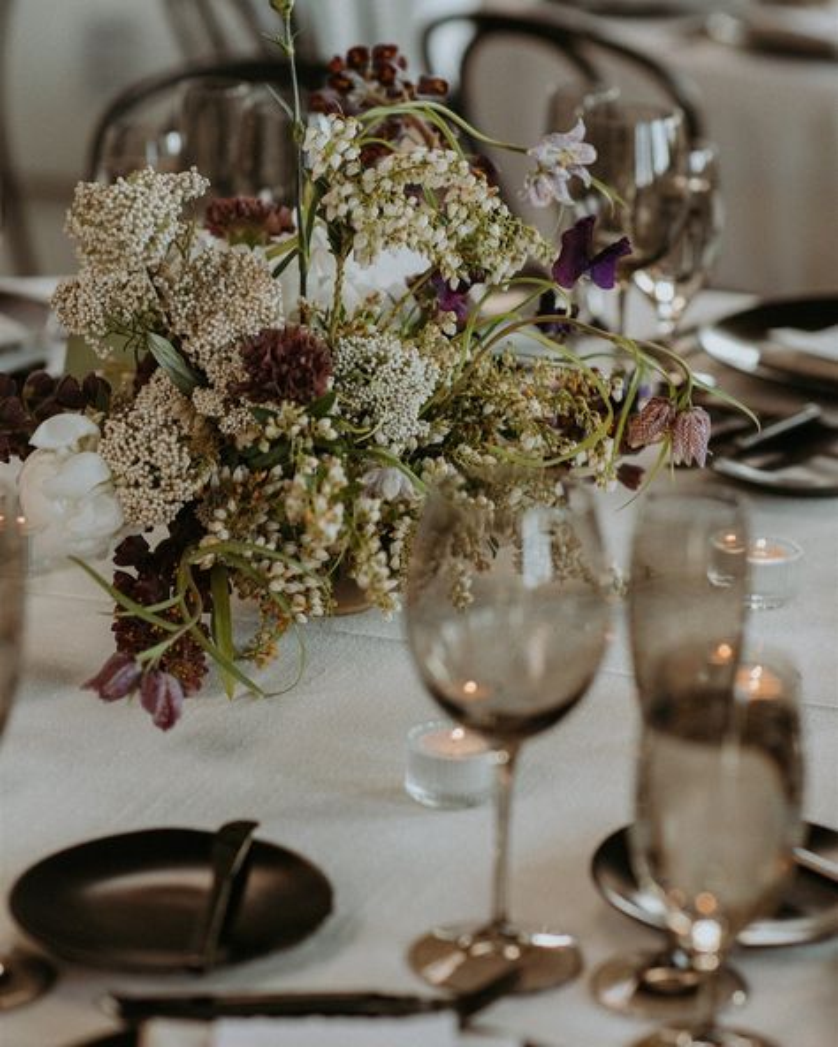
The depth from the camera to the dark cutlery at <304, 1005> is four feet.
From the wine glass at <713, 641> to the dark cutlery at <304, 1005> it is one foot.
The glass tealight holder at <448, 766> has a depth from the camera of four feet.
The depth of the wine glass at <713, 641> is four feet.
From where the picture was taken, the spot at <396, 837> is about four feet away.
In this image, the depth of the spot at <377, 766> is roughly four feet.
